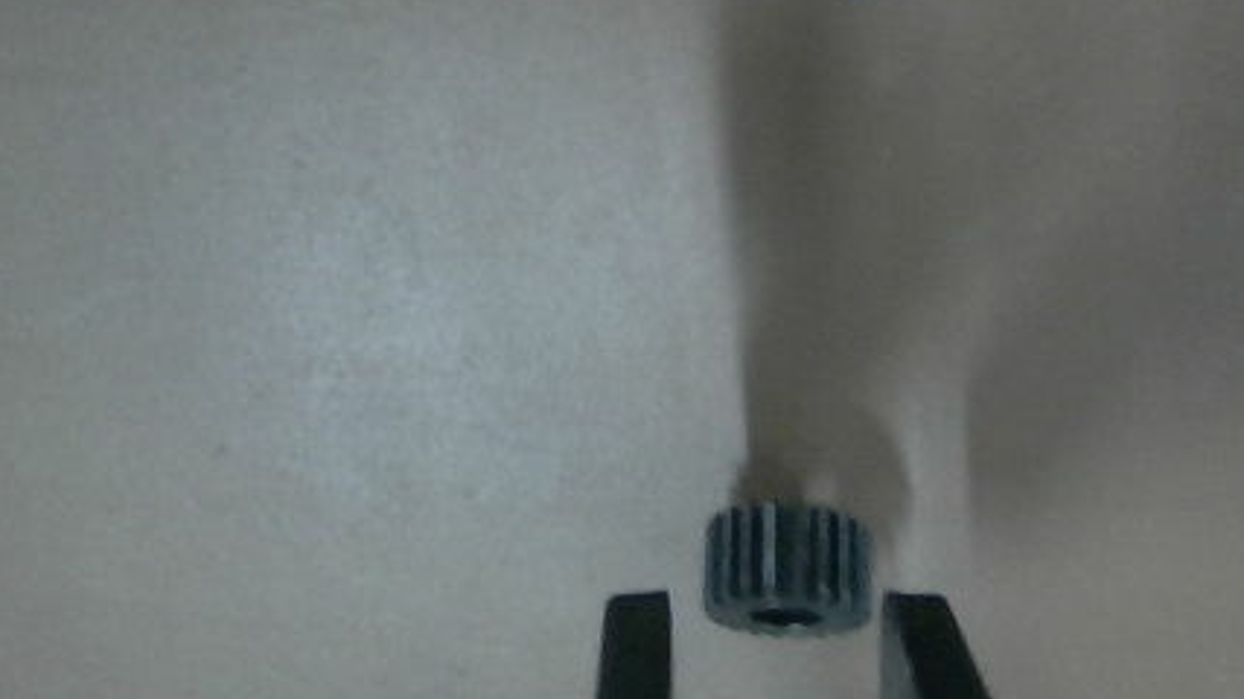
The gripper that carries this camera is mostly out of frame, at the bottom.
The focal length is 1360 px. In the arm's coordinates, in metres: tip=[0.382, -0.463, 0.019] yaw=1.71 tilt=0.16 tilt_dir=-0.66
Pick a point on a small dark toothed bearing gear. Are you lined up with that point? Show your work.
Small dark toothed bearing gear: pixel (788, 563)
Going straight down, the gripper lands at: (776, 642)
Offset right in the image ≈ 0.002 m
Offset up in the image ≈ 0.012 m
Image right, in the arm's axes = (cos(yaw), sin(yaw)) = (cos(1.71), sin(1.71)) = (-0.139, 0.990)
Image up, in the arm's axes = (-sin(yaw), cos(yaw)) = (-0.990, -0.139)
Move = offset right * image right + offset up * image up = 0.002 * (-0.139, 0.990) + 0.012 * (-0.990, -0.139) = (-0.012, 0.000) m
New position = tip + move = (0.382, -0.463) + (-0.012, 0.000) = (0.370, -0.463) m
Length of the move = sqrt((-0.012)^2 + 0.000^2) = 0.012 m
Lined up (within 0.02 m)? 0.012 < 0.02, so yes
